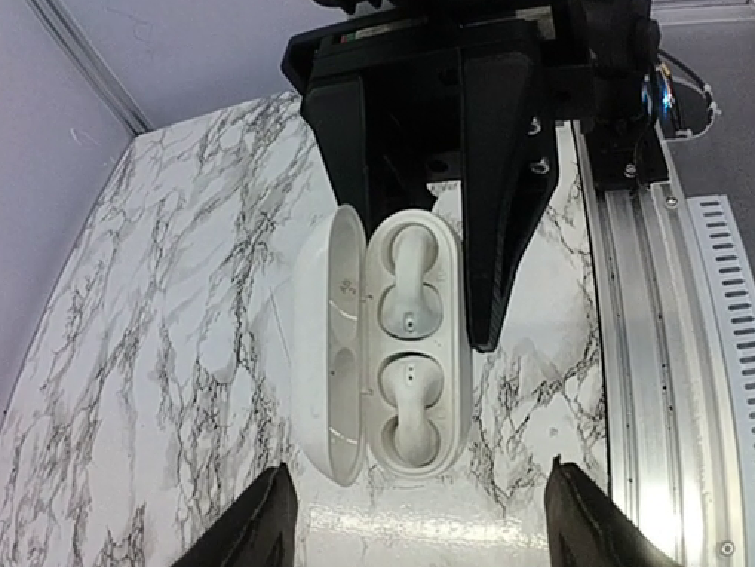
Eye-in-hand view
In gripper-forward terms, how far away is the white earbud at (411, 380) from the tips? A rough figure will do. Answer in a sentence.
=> The along-axis distance from the fingertips to the white earbud at (411, 380) works out to 2 centimetres.
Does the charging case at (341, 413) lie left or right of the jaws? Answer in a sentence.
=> In this image, the charging case at (341, 413) sits on the gripper's left.
